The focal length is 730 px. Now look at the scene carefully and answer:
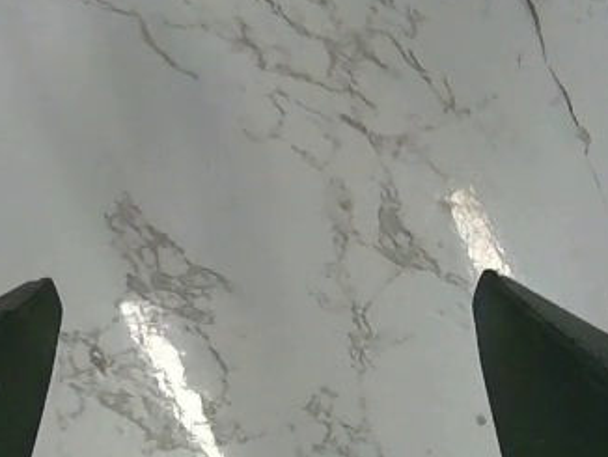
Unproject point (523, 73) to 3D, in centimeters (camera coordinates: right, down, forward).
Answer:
(7.4, -5.3, 25.0)

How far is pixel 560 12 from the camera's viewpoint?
249 mm

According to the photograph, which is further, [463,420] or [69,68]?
[463,420]

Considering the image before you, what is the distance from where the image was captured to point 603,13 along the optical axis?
0.25 meters

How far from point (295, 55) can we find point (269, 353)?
10.2cm

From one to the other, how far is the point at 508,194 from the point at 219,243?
101mm

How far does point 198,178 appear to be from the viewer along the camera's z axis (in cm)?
24.5

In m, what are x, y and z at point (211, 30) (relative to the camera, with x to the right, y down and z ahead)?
(-0.031, -0.066, 0.239)

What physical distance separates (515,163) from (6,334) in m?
0.19

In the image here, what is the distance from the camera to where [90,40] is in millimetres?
236

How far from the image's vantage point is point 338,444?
0.857ft

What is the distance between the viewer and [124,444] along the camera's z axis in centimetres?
25.4

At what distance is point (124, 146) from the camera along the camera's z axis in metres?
0.24

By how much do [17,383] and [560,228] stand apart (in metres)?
0.20

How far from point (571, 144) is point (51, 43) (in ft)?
0.59

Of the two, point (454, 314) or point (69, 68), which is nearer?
point (69, 68)

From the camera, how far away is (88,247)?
9.62 inches

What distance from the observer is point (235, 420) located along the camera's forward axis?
25.7 cm

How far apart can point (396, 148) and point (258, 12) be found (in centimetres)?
6.5

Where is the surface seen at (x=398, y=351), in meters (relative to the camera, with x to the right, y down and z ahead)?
(0.033, 0.043, 0.259)
